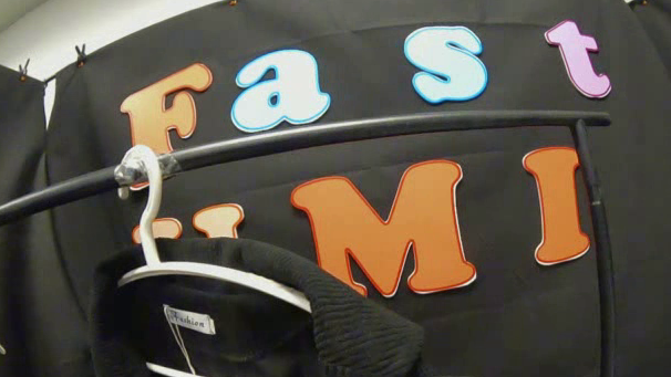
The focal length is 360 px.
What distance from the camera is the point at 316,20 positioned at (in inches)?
35.13

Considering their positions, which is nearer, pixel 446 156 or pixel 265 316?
pixel 265 316

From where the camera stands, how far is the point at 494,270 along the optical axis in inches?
29.35

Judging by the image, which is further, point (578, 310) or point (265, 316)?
point (578, 310)

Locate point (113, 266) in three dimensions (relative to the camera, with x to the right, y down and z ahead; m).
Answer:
(-0.192, 0.065, 0.251)

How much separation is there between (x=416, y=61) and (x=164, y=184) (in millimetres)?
735

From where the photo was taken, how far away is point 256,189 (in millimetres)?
817

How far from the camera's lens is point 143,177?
245 mm

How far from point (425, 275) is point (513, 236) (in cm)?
23.9

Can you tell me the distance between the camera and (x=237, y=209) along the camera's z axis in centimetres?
80.8

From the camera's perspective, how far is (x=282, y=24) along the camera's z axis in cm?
90.0

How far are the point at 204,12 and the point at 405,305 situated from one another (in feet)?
3.733

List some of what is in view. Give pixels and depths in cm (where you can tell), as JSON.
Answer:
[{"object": "white hanger", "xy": [227, 273]}, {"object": "black garment", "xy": [380, 354]}, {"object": "rail", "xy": [336, 131], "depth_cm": 27.8}]

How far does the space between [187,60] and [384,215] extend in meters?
0.757

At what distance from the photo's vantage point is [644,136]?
770 mm

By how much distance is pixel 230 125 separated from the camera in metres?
0.863

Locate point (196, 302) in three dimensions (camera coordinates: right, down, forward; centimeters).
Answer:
(-10.5, 9.0, 23.3)

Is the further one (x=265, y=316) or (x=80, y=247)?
(x=80, y=247)
